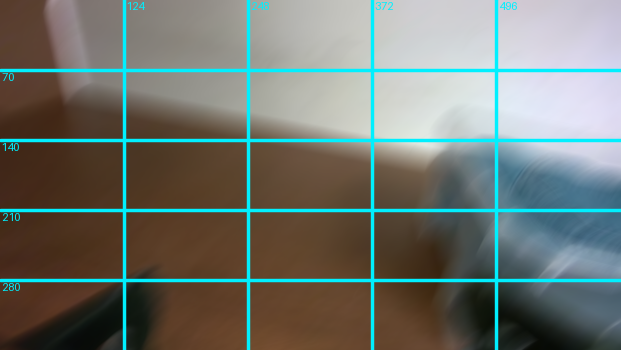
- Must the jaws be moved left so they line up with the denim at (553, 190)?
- No.
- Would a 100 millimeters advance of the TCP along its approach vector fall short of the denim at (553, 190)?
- Yes.
